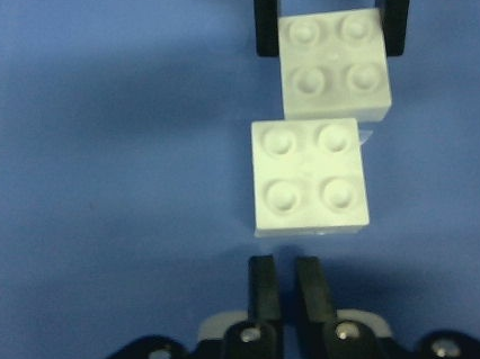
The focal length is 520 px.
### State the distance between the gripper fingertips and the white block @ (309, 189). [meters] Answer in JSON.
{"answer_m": 0.037}

